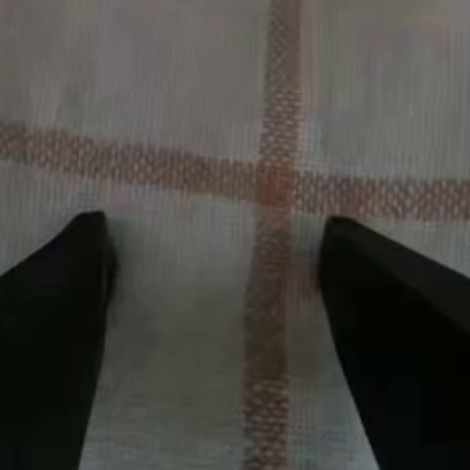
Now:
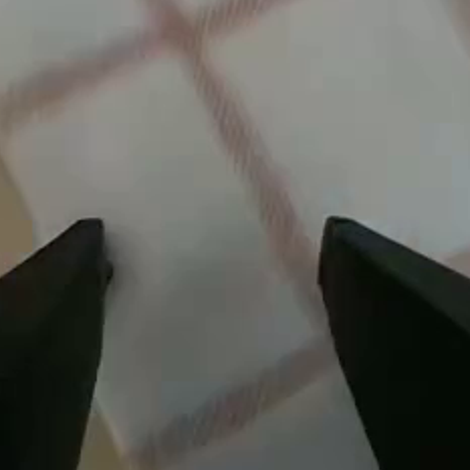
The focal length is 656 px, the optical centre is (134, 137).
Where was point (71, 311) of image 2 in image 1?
on the gripper
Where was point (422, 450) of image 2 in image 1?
on the gripper
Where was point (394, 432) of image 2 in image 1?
on the gripper
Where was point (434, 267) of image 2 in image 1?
on the gripper
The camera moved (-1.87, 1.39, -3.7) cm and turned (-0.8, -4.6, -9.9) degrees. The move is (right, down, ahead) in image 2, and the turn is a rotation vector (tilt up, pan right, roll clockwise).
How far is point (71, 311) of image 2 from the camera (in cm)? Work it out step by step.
Match in image 1: it moves with the camera, so can't triangulate
Depth ≈ 8.0 cm
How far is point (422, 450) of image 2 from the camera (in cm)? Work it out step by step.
Match in image 1: it moves with the camera, so can't triangulate
Depth ≈ 7.4 cm
